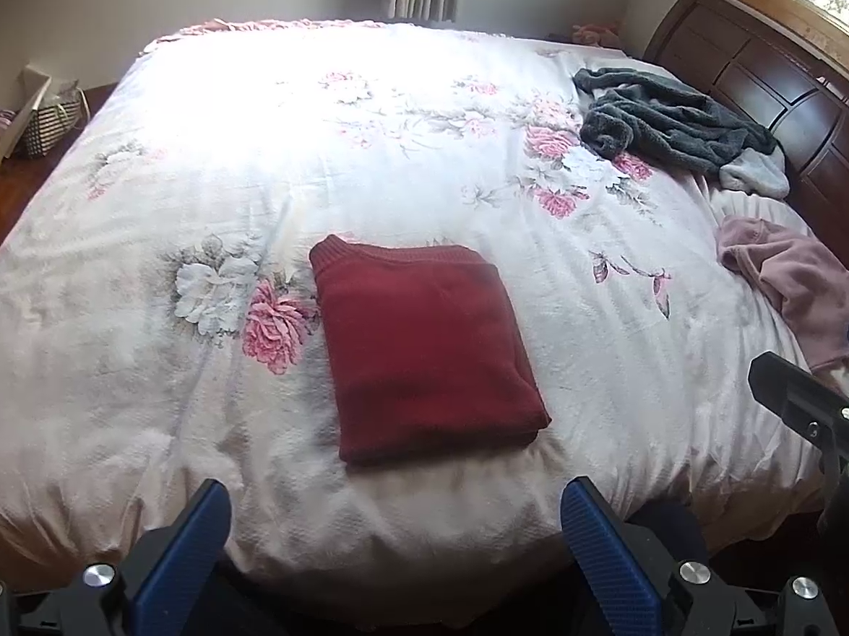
> Planning a pinch grasp on the folded dark-red knit sweater at (426, 350): how wide is it?
0.232m
> Now find how far the folded dark-red knit sweater at (426, 350) is from the floral quilted bed at (121, 330).
0.386m
> Tell me the distance between the camera and the floral quilted bed at (121, 330).
0.488m
